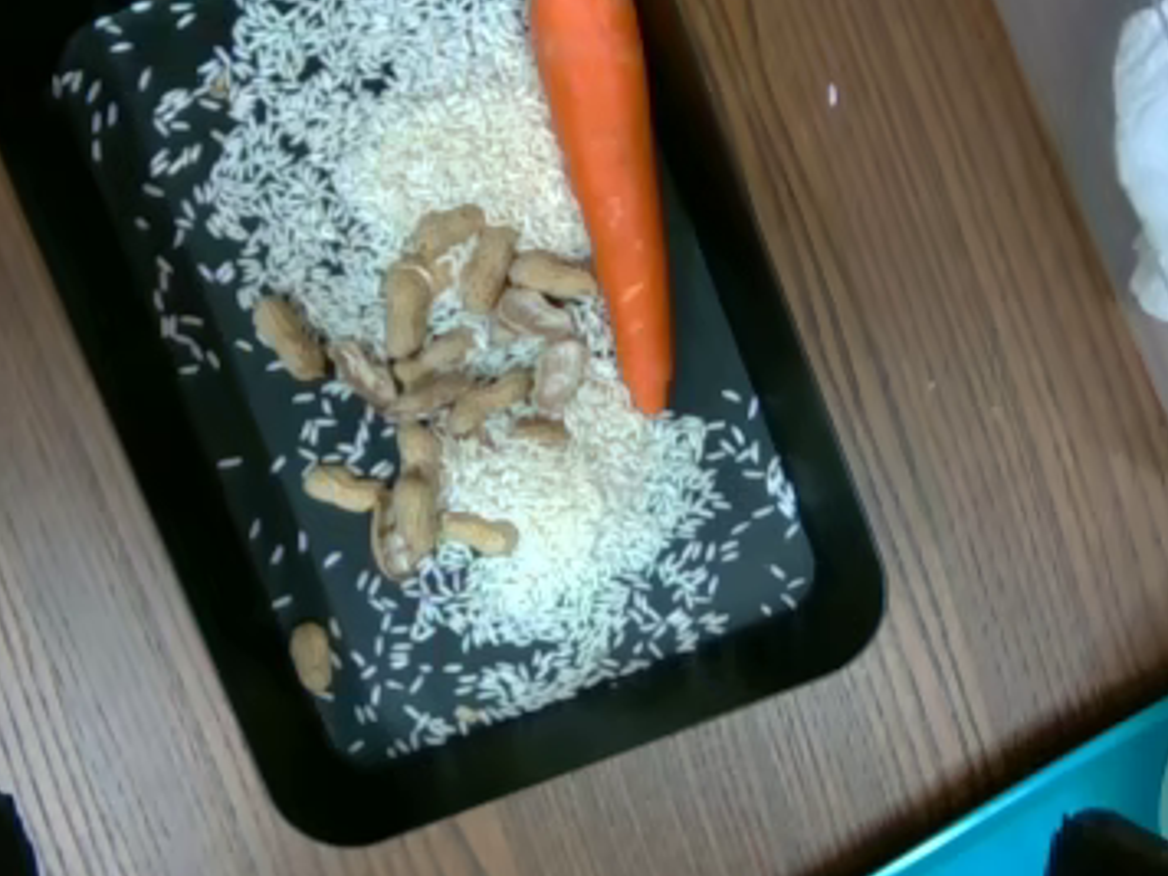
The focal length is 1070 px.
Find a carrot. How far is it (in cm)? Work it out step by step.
Pixel: (585, 27)
Edges: (571, 188), (655, 171)
Apparent size = sqrt((655 - 571)^2 + (188 - 171)^2) = 86 px
Real size ≈ 2.5 cm
Distance = focal length * real size / apparent size = 1070 * 2.5 / 86 = 31.1 cm
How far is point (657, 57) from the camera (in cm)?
31.9
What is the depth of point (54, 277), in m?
0.303
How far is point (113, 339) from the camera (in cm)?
32.0
